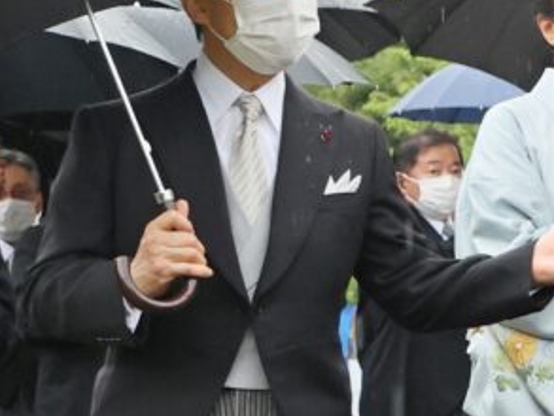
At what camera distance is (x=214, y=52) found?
530cm

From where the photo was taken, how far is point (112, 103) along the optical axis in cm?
530

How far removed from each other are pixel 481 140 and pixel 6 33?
1.45m

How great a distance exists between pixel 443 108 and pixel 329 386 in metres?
7.87

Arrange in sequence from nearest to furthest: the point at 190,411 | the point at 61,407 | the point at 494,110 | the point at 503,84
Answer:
the point at 190,411, the point at 494,110, the point at 61,407, the point at 503,84

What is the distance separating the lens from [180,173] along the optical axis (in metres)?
5.11

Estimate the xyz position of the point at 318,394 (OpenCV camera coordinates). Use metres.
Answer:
(0.09, 0.41, 5.00)

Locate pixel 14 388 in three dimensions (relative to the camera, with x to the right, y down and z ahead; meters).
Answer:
(-1.21, 0.83, 10.49)

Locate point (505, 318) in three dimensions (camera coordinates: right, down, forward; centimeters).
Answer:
(52, 25, 505)

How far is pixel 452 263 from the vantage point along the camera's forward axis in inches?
205

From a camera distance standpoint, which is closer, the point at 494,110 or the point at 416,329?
the point at 416,329

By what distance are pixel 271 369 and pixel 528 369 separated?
4.69ft

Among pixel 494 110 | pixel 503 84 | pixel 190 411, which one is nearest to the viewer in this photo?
pixel 190 411

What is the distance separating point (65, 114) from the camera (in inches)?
455

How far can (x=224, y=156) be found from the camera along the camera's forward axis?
5182 mm

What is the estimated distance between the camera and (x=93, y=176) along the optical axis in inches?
201

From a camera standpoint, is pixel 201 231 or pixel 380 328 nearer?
pixel 201 231

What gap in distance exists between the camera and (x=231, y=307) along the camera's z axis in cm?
498

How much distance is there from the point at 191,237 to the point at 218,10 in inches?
30.3

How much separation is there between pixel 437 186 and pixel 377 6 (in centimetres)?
92

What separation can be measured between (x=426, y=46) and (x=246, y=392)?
6.08m

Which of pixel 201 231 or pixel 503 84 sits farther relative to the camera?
pixel 503 84

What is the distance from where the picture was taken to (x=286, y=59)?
17.1ft
